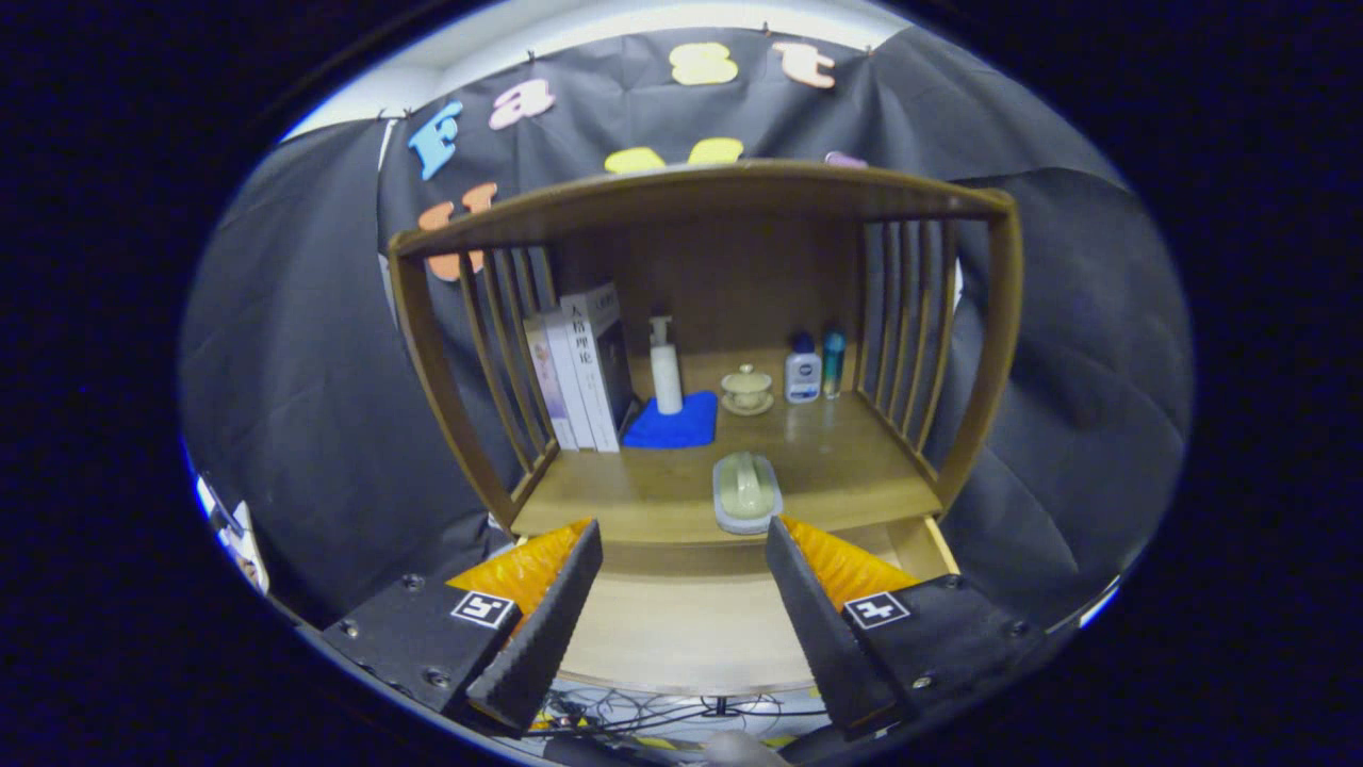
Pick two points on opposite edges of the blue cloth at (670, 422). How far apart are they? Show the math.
Actual size ≈ 14.0 cm
Endpoints: (630, 428), (716, 416)
Size in the image = √((716 − 630)² + (428 − 416)²) = 87 px
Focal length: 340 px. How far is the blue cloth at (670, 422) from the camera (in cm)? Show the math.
Depth = focal length × actual size / size in the image = 340 × 14.0 / 87 = 54.7 cm
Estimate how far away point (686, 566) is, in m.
0.401
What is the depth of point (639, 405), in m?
0.618
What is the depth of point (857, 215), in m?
0.386
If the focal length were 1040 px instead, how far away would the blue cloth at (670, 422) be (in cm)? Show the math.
Depth = focal length × actual size / size in the image = 1040 × 14.0 / 87 = 167.4 cm
